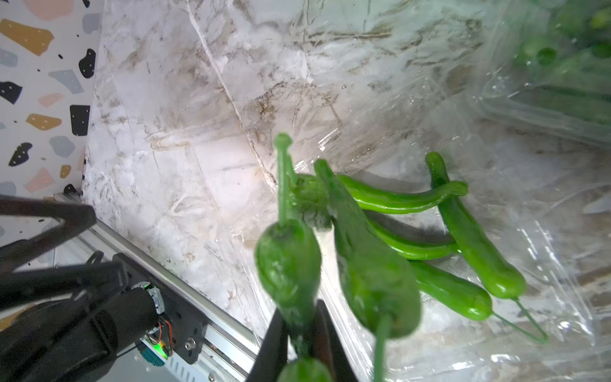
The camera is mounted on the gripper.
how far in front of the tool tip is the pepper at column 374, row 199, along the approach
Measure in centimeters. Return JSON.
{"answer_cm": 9.7}
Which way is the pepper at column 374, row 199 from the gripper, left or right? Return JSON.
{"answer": "right"}
